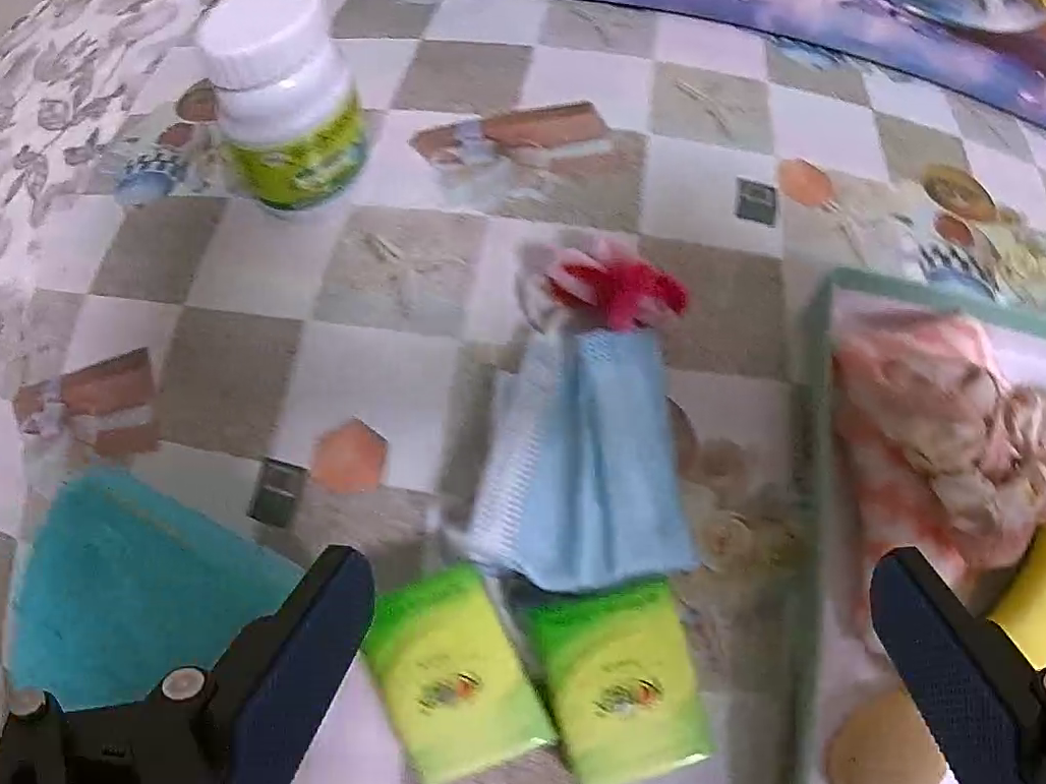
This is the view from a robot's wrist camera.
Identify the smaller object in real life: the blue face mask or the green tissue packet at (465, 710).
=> green tissue packet
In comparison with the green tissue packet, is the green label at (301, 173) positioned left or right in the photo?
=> left
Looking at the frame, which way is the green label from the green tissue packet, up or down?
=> up
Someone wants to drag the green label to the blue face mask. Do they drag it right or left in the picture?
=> right
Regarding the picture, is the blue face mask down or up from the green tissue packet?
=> up
